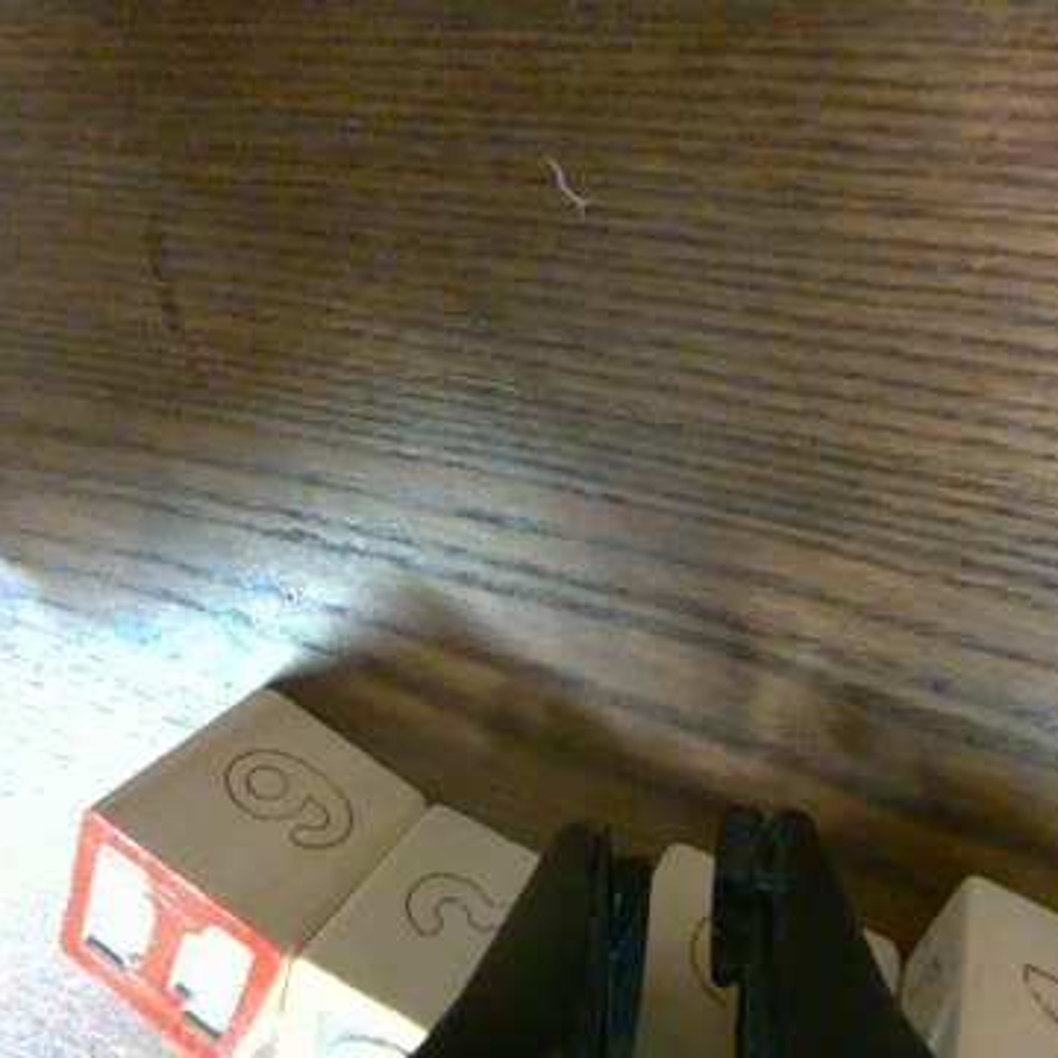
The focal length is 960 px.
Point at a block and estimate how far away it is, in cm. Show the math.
Pixel: (230, 847)
Edges: (117, 789), (316, 931)
Span in the image = sqrt((316 - 117)^2 + (931 - 789)^2) = 244 px
Real span ≈ 3.1 cm
Distance from the camera = focal length * real span / span in the image = 960 * 3.1 / 244 = 12.2 cm
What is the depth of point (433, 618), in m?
0.121
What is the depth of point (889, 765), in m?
0.105
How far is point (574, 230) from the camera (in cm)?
9.6
